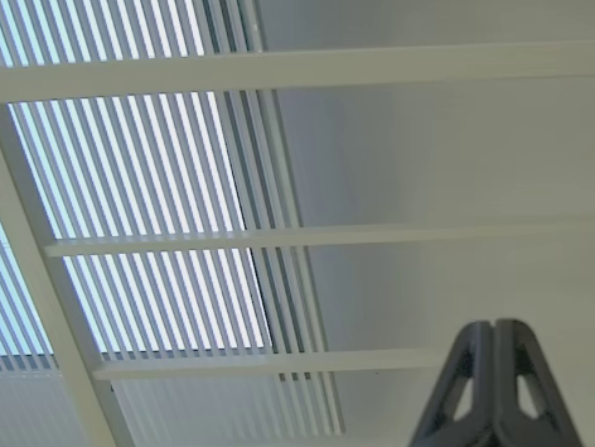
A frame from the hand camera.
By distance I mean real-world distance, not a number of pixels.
Straight-line distance, the spot at (138,311) to the spot at (266,215): 29 cm.
Along the camera's viewing axis, the spot at (372,342) is 115 cm out.
The distance from the camera to the spot at (296,304) is 110 cm.
Measured from the camera, the closer of the spot at (64,422) and the spot at (138,311) is the spot at (138,311).
The distance between the lens and the spot at (305,142) is 103 cm.
The spot at (509,179) appears at a camera distance of 98 cm.
